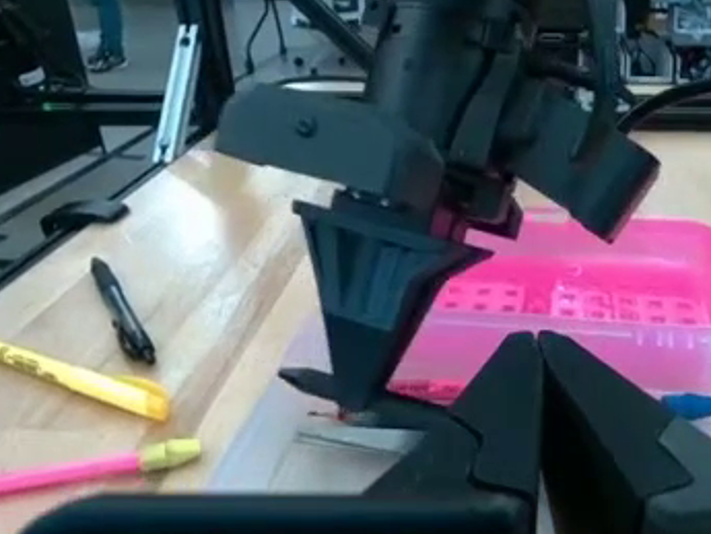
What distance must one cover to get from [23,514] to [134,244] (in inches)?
8.98

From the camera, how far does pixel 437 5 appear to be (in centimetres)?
21.9

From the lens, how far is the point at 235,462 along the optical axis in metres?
0.292

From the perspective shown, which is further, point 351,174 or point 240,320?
point 240,320

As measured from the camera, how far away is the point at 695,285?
1.200ft

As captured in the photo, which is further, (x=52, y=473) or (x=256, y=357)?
(x=256, y=357)

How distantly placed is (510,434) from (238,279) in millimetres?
372

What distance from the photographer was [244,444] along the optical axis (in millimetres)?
300

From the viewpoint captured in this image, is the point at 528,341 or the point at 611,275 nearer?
the point at 528,341

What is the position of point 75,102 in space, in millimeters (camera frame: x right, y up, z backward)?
(-291, 176, -758)

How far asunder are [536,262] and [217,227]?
0.753ft

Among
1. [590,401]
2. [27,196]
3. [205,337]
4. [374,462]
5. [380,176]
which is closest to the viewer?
[590,401]

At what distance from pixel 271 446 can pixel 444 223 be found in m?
0.130

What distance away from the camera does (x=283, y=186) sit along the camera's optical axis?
55.2cm

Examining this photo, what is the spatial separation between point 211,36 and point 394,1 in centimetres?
48.3

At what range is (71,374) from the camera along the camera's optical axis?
1.143ft

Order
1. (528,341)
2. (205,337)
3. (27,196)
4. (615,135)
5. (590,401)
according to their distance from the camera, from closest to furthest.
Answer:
(590,401), (528,341), (615,135), (205,337), (27,196)

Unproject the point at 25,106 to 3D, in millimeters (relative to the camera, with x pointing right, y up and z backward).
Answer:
(-342, 171, -763)

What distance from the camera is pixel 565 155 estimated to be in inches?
8.67

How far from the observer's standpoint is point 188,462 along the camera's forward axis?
0.301 m

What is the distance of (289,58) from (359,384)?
3.471 m

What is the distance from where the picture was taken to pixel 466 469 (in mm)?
62

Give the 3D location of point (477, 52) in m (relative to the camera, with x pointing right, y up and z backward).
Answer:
(0.041, 0.073, -0.221)
